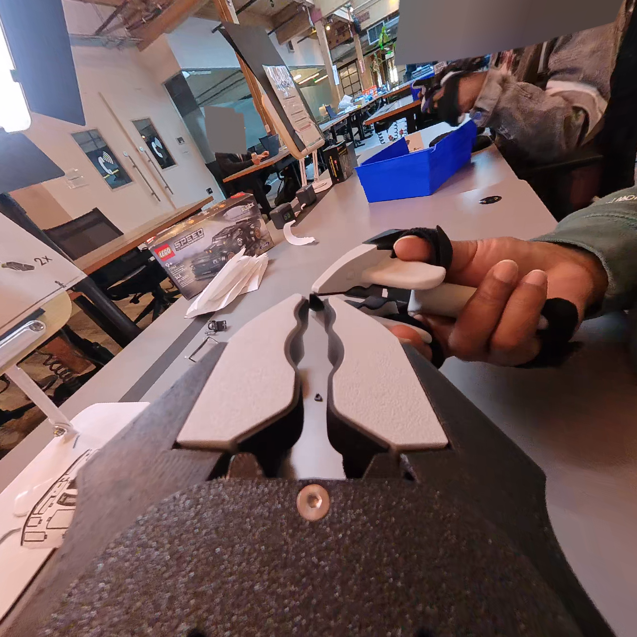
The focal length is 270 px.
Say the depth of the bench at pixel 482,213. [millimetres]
471

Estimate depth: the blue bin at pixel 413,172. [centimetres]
62.3

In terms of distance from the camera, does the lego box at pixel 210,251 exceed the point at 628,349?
Yep.

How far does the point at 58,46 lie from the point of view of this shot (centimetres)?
40.4

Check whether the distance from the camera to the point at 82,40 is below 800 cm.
Yep.

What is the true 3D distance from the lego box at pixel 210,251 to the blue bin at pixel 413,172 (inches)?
20.1

